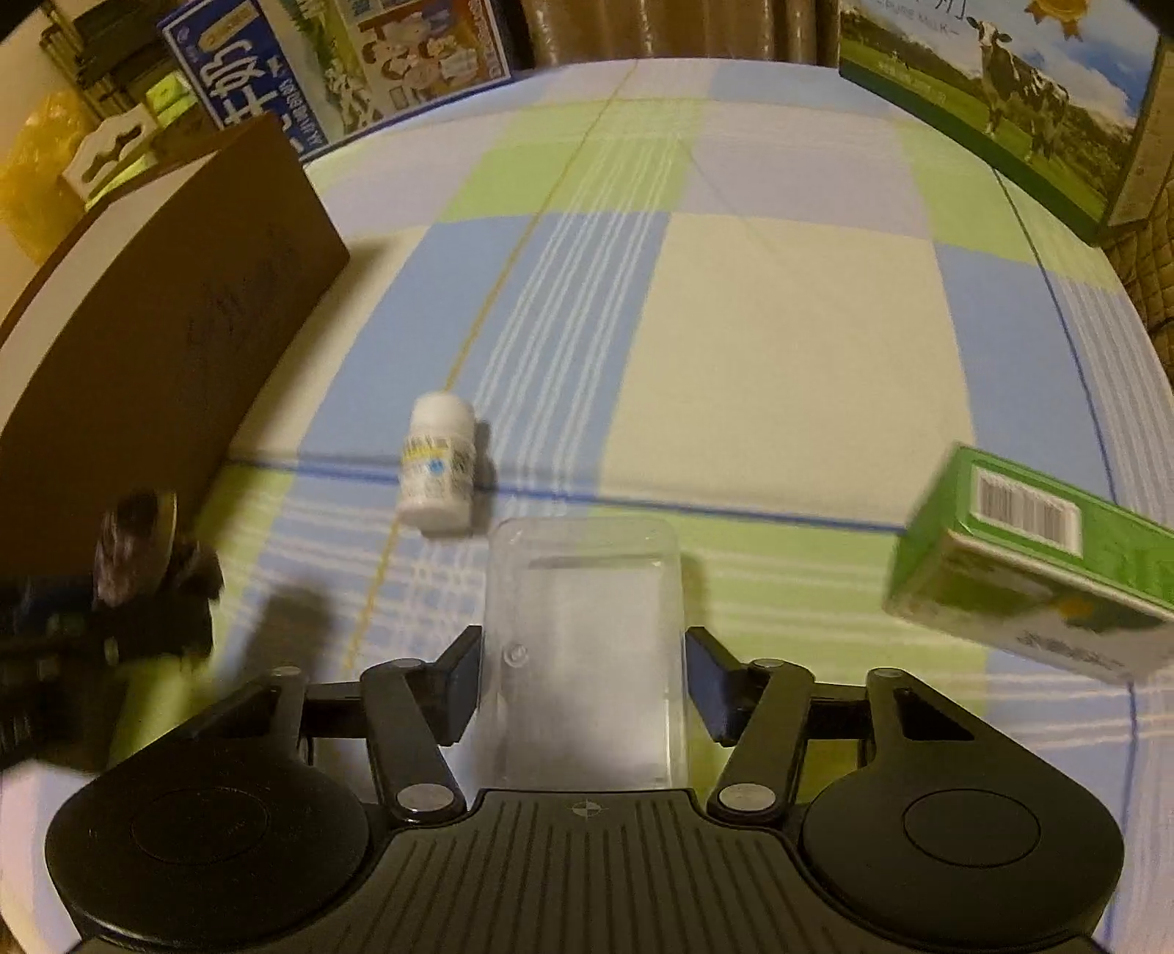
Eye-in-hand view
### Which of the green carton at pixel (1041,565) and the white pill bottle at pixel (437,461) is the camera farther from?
The white pill bottle.

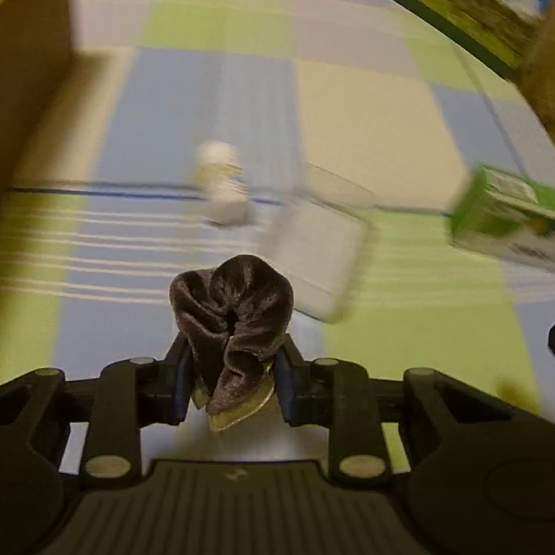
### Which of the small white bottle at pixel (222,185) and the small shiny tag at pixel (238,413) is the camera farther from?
The small white bottle.

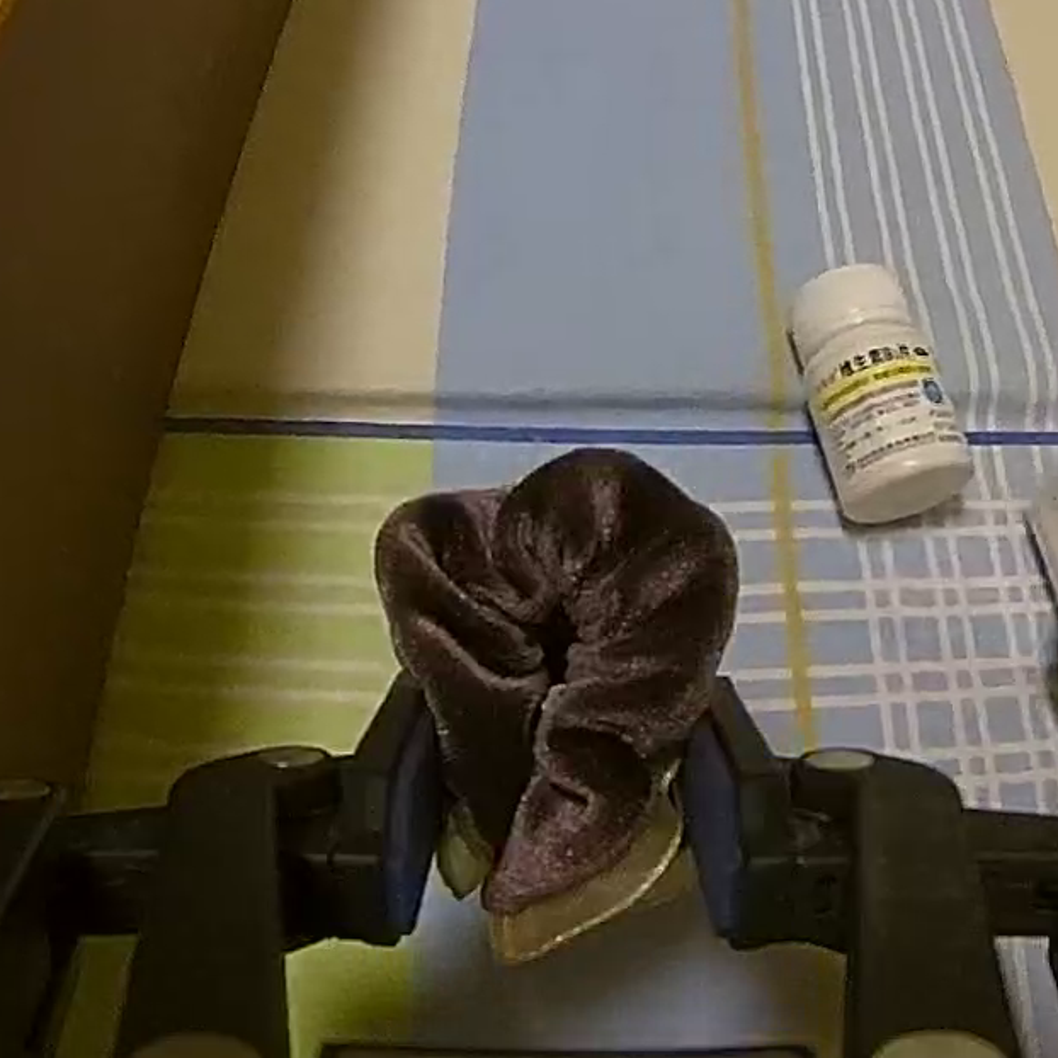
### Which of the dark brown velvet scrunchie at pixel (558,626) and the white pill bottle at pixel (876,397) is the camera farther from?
The white pill bottle.

